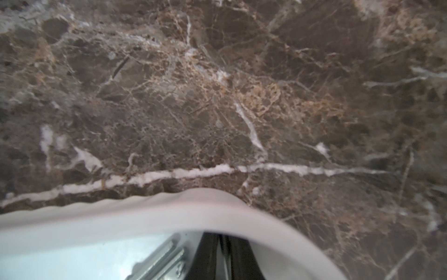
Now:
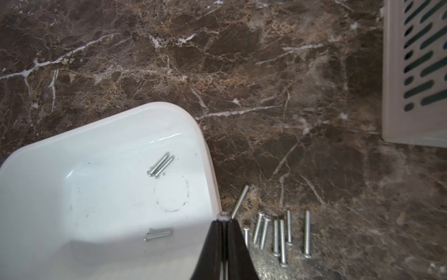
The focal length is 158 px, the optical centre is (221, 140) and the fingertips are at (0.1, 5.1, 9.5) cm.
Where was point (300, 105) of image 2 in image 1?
[429, 179]
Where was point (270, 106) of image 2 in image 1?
[380, 171]
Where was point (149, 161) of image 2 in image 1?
[134, 252]
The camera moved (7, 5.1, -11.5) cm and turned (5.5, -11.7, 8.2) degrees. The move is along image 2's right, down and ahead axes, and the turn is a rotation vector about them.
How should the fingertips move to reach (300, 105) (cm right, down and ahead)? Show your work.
Same point in image 1: (429, 179)
Lens distortion: small
Corrected for the turn = (429, 179) rotated by (-5.5, 11.7, -8.2) degrees = (568, 168)
Disparity in x = 568 − 300 = 268 px
Pixels from centre = 568 − 221 = 347 px
Depth = (focal length × move right − pixels from centre × move ahead) / disparity = (158 × 7 − 347 × (-11.5)) / 268 = (1106 − (-3990.5)) / 268 = 5096.5 / 268 = 19.0 cm
Right of the camera ≈ 9.6 cm
Down from the camera ≈ -3.9 cm
From the fingertips = (right, down, depth) − fingertips = (9.6, -3.9, 19.0) − (0.1, 5.1, 9.5) = (9.5, -9.0, 9.5) cm
Between the fingers? no
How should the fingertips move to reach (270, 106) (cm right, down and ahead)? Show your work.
Same point in image 1: (380, 171)
Lens distortion: small
Corrected for the turn = (380, 171) rotated by (-5.5, 11.7, -8.2) degrees = (473, 165)
Disparity in x = 473 − 270 = 203 px
Pixels from centre = 473 − 221 = 252 px
Depth = (focal length × move right − pixels from centre × move ahead) / disparity = (158 × 7 − 252 × (-11.5)) / 203 = (1106 − (-2898)) / 203 = 4004 / 203 = 19.7 cm
Right of the camera ≈ 6.2 cm
Down from the camera ≈ -4.0 cm
From the fingertips = (right, down, depth) − fingertips = (6.2, -4.0, 19.7) − (0.1, 5.1, 9.5) = (6.1, -9.1, 10.2) cm
Between the fingers? no
